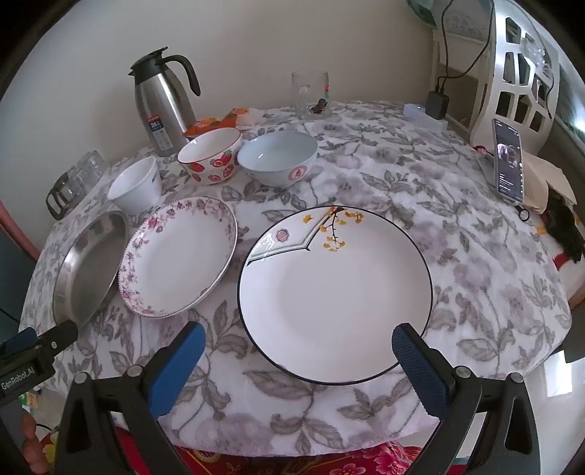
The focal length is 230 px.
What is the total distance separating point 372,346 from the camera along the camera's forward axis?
0.18 metres

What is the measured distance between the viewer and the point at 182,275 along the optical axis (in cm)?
25.0

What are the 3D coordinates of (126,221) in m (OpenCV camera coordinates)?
(-0.272, -0.058, 0.280)

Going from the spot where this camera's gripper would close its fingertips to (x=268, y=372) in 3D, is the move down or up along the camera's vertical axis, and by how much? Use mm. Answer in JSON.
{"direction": "down", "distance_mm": 69}

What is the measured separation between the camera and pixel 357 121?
1.387ft

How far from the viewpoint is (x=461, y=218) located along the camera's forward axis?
9.97 inches

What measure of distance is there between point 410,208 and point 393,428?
0.26 m

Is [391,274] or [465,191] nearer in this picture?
[391,274]

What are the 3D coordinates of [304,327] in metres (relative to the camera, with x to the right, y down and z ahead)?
(0.008, 0.065, 0.203)

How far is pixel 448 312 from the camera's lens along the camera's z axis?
7.56 inches

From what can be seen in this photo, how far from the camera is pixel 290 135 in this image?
31.6cm

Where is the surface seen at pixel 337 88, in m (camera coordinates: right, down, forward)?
(0.117, -0.485, 0.503)

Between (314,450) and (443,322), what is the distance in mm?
175

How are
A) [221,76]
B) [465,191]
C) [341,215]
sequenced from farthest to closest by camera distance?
[221,76]
[465,191]
[341,215]

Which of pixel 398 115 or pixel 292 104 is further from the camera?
pixel 292 104

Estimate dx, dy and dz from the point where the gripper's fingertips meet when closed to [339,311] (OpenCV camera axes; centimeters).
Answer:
(4.0, 1.5, 7.9)

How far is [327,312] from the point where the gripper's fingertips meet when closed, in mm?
86

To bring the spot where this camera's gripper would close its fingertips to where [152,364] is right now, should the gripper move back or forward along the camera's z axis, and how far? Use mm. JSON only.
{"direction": "back", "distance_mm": 65}

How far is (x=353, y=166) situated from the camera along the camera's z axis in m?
0.33

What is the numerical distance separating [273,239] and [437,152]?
1.216 ft

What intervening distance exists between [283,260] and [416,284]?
0.457 feet

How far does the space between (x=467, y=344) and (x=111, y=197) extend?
553 millimetres

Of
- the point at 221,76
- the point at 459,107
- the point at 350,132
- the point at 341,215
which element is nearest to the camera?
the point at 341,215

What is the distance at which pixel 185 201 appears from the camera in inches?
11.46

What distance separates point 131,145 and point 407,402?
2.973 feet

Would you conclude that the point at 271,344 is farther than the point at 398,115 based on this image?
No

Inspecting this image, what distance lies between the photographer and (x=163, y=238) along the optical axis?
0.939 feet
